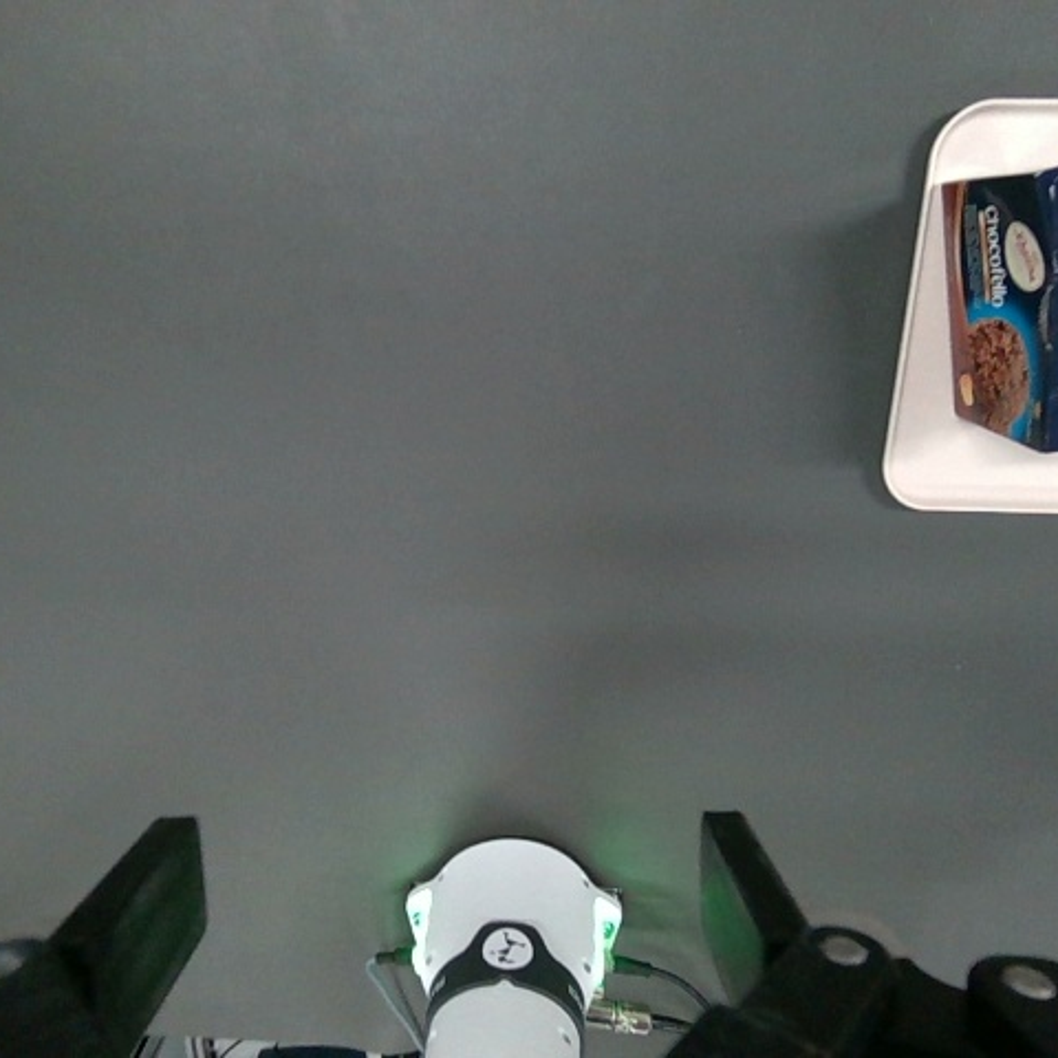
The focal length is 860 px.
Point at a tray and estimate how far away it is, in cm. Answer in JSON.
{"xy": [1030, 481], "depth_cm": 57.1}
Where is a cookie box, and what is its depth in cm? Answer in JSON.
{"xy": [1043, 305], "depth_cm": 43.1}
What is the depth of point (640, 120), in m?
0.531
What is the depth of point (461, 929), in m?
0.632
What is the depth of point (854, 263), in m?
0.554
